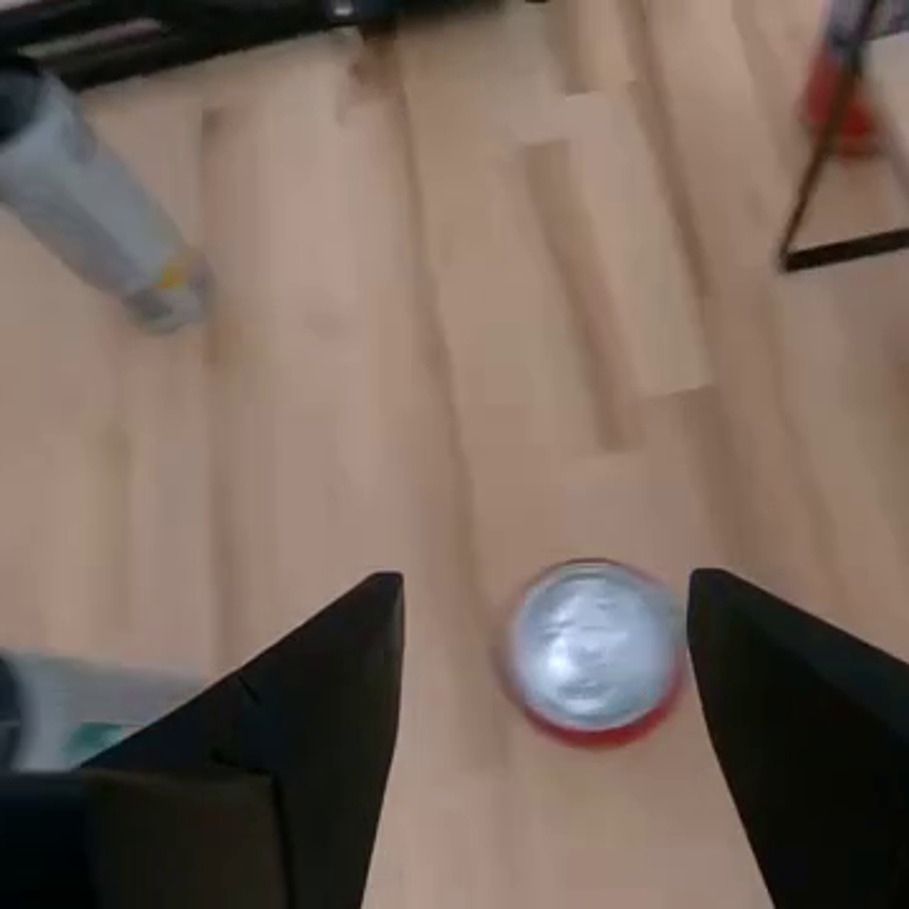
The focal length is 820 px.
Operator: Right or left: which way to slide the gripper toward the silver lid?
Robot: right
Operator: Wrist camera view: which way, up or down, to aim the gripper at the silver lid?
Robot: down
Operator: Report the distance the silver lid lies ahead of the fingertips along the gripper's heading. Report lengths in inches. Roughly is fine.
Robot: 5
